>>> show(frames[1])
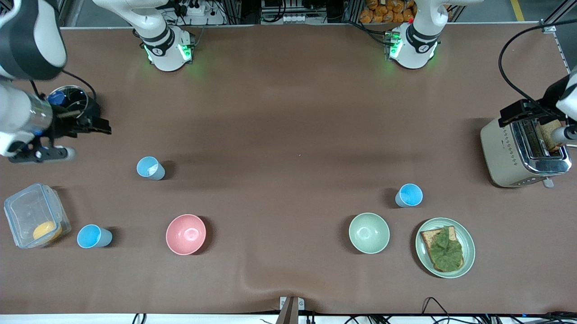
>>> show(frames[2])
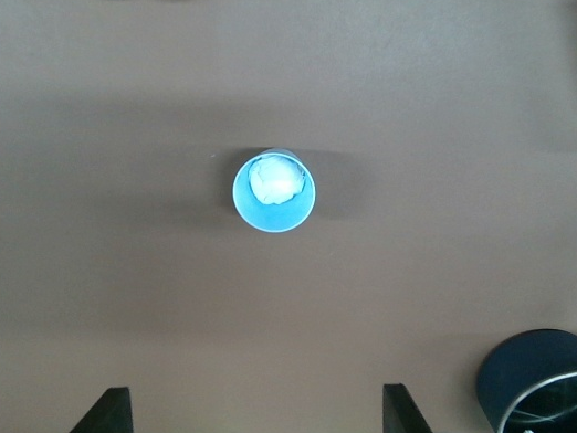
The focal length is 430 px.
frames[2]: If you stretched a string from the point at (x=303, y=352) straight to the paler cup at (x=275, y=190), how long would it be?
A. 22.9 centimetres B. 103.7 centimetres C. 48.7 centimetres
A. 22.9 centimetres
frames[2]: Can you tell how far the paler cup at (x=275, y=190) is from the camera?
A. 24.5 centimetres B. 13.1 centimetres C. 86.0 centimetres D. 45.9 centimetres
D. 45.9 centimetres
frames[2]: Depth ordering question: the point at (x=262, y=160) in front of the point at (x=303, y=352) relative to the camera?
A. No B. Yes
B. Yes
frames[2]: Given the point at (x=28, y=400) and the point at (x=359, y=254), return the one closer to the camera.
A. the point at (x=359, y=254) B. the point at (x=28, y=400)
A. the point at (x=359, y=254)
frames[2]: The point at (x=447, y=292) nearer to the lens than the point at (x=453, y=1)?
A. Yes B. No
B. No
